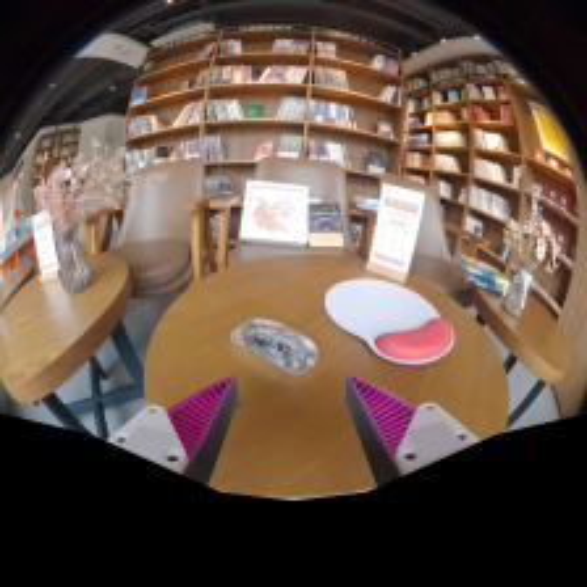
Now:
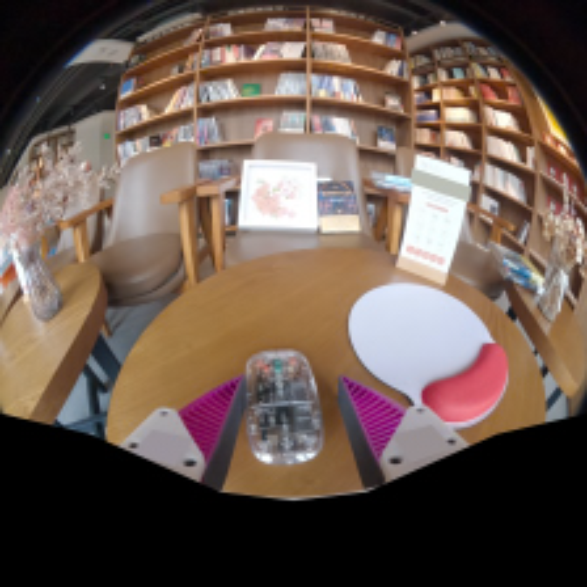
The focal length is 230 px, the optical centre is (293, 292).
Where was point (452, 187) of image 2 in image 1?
[409, 206]
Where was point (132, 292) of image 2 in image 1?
[147, 284]
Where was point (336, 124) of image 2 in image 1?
[330, 149]
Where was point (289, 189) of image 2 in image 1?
[284, 208]
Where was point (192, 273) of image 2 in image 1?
[198, 274]
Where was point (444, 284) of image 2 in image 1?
[404, 281]
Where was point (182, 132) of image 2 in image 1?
[187, 147]
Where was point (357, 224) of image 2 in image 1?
[341, 240]
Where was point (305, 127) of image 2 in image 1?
[301, 151]
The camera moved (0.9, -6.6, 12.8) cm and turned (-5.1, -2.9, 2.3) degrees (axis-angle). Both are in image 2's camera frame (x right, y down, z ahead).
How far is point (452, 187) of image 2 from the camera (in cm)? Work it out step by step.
Match in image 1: (409, 206)
Lens distortion: too large to triangulate
Depth by eye ≈ 28.6 cm
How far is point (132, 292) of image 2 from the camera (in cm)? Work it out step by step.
Match in image 1: (147, 284)
Lens distortion: too large to triangulate
Depth by eye ≈ 56.6 cm
